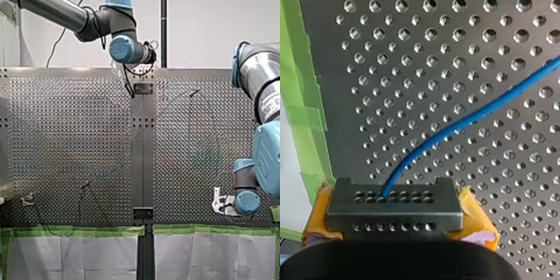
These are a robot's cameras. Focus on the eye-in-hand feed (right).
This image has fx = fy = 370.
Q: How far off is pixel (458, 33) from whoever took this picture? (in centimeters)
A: It's 26.6 centimeters away.
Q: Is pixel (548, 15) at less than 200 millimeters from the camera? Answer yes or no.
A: No.
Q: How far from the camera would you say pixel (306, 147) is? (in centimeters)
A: Somewhere near 38.2 centimeters.
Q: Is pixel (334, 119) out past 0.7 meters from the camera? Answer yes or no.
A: No.
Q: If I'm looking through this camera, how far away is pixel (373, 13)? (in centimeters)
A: I'd say 26.9 centimeters.
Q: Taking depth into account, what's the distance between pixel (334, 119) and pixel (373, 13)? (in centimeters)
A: Roughly 11.6 centimeters.
